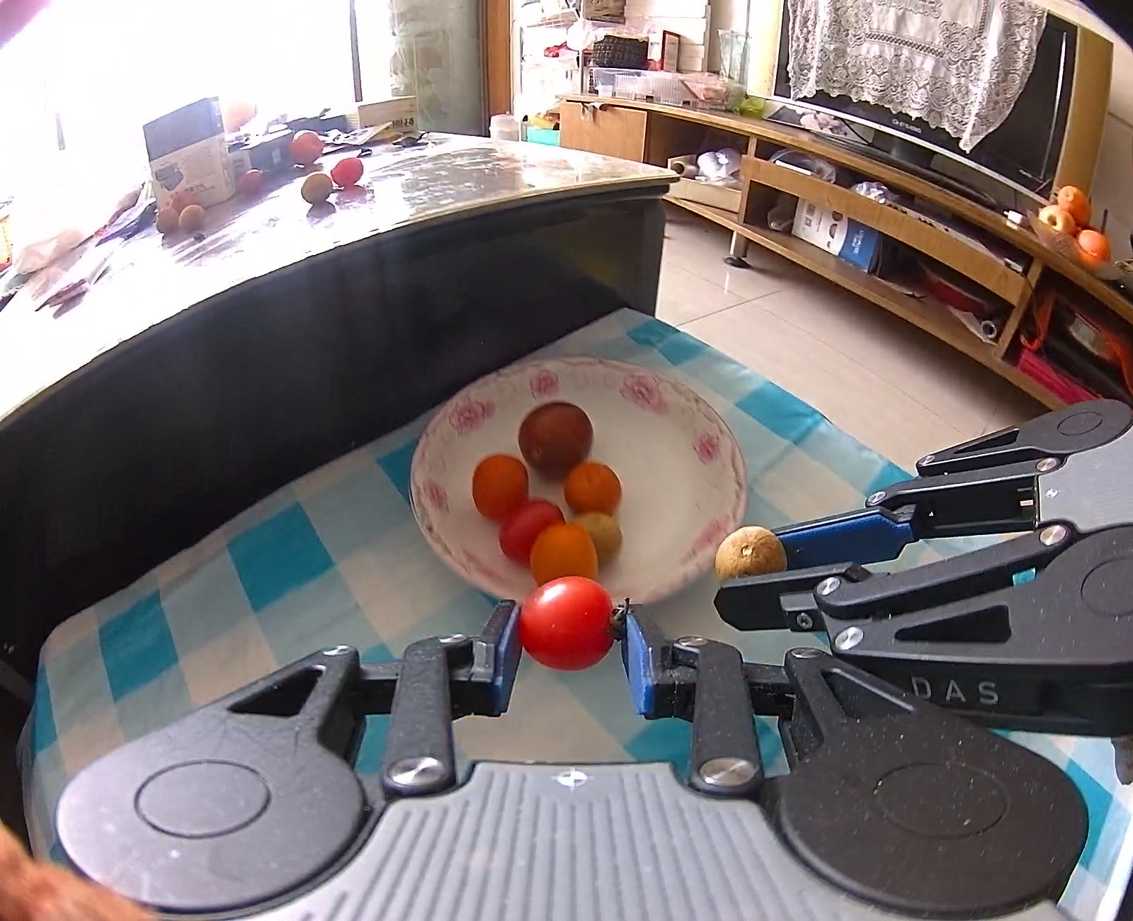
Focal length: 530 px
<question>First claim: the separate small orange at <592, 487> is not nearer the camera than the round red tomato at <564, 618>. Second claim: the round red tomato at <564, 618> is not nearer the camera than the separate small orange at <592, 487>. Which is accurate, the second claim or the first claim? Answer in JSON.</question>
<answer>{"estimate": "the first claim"}</answer>
<question>Does the separate small orange at <592, 487> miss out on being the less distant of it and the round red tomato at <564, 618> from the lens? Answer in JSON.</question>
<answer>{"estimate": "yes"}</answer>
